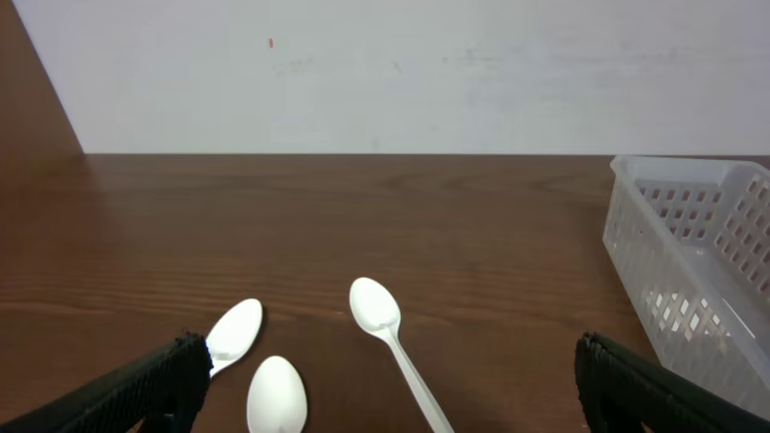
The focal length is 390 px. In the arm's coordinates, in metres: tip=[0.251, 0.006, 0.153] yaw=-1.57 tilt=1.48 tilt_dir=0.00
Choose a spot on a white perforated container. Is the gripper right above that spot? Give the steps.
White perforated container: pixel (688, 217)
Going straight down, the gripper lands: below the picture
Gap right in the picture ≈ 0.300 m
Gap up in the picture ≈ 0.270 m
Picture right, in the arm's axes = (cos(yaw), sin(yaw)) = (cos(-1.57), sin(-1.57)) = (0.001, -1.000)
Picture up, in the arm's axes = (-sin(yaw), cos(yaw)) = (1.000, 0.001)
Move = gap right * picture right + gap up * picture up = 0.300 * (0.001, -1.000) + 0.270 * (1.000, 0.001) = (0.270, -0.300) m
New position = tip + move = (0.251, 0.006) + (0.270, -0.300) = (0.521, -0.294) m
Length of the move = sqrt(0.270^2 + (-0.300)^2) = 0.404 m
Lined up (within 0.02 m)? 0.404 >= 0.02, so no
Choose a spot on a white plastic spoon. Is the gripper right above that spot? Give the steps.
White plastic spoon: pixel (234, 332)
Going straight down, the gripper lands: below the picture
Gap right in the picture ≈ -0.122 m
Gap up in the picture ≈ 0.149 m
Picture right, in the arm's axes = (cos(yaw), sin(yaw)) = (cos(-1.57), sin(-1.57)) = (0.001, -1.000)
Picture up, in the arm's axes = (-sin(yaw), cos(yaw)) = (1.000, 0.001)
Move = gap right * picture right + gap up * picture up = -0.122 * (0.001, -1.000) + 0.149 * (1.000, 0.001) = (0.149, 0.122) m
New position = tip + move = (0.251, 0.006) + (0.149, 0.122) = (0.400, 0.128) m
Length of the move = sqrt(0.149^2 + 0.122^2) = 0.193 m
Lined up (within 0.02 m)? 0.193 >= 0.02, so no
